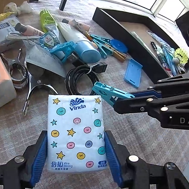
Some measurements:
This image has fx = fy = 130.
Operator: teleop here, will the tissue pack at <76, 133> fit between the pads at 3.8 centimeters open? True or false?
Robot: false
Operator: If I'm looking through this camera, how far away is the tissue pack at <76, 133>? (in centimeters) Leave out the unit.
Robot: 10.9
